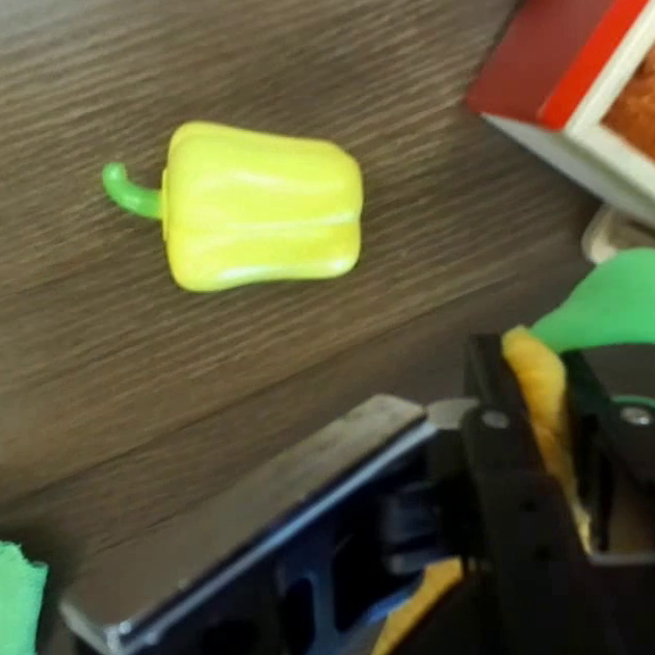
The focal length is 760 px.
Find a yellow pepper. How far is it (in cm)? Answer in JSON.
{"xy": [261, 208], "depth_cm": 22.1}
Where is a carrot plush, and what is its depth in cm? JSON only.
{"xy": [540, 383], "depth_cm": 14.7}
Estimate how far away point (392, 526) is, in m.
0.113
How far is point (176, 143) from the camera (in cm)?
21.8
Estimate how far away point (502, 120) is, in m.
0.234
